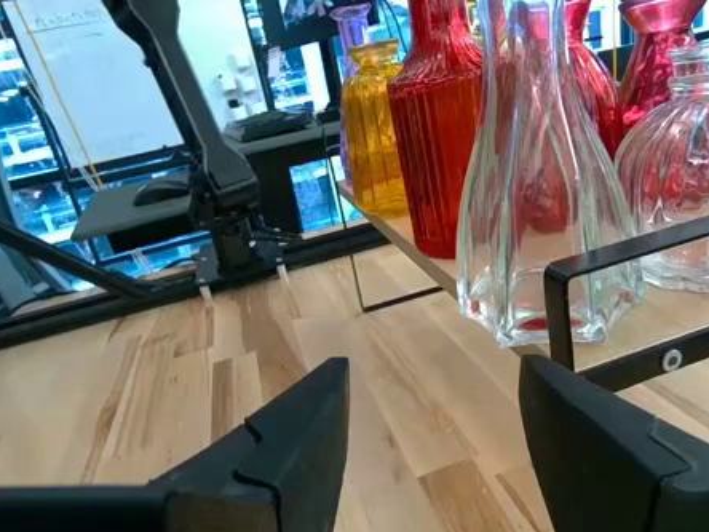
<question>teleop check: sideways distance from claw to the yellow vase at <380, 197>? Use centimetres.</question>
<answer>Left 1.6 cm</answer>
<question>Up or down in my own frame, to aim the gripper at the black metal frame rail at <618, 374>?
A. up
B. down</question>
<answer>B</answer>
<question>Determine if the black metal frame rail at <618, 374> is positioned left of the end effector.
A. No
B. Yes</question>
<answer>A</answer>
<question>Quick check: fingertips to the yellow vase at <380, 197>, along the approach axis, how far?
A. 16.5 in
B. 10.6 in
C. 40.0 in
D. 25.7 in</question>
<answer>B</answer>
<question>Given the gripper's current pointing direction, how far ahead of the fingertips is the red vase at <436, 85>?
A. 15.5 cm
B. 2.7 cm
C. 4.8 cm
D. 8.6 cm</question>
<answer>A</answer>
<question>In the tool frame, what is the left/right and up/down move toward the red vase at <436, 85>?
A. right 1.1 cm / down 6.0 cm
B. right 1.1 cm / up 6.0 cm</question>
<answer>B</answer>
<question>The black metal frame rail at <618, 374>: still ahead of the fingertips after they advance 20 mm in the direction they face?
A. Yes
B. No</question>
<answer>A</answer>
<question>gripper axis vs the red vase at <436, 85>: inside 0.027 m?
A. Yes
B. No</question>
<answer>B</answer>
